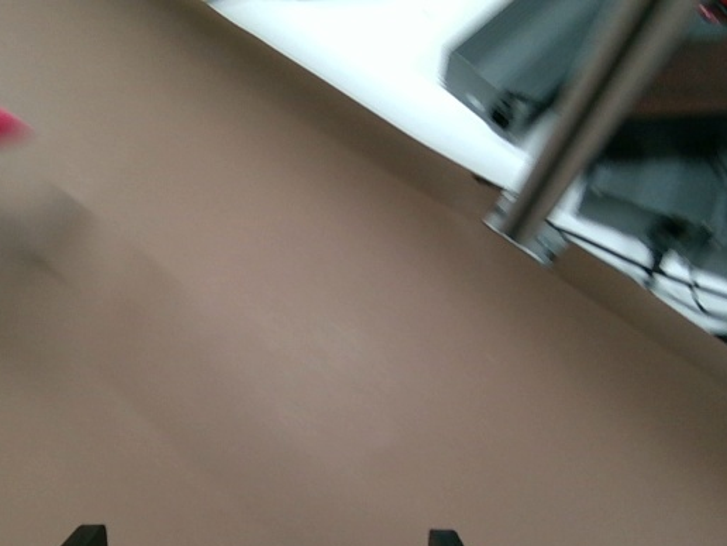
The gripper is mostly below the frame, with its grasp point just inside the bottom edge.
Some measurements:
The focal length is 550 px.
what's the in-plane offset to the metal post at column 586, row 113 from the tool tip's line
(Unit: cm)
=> right 22.0 cm and up 20.0 cm
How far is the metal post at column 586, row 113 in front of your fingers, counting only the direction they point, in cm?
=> about 26.1 cm
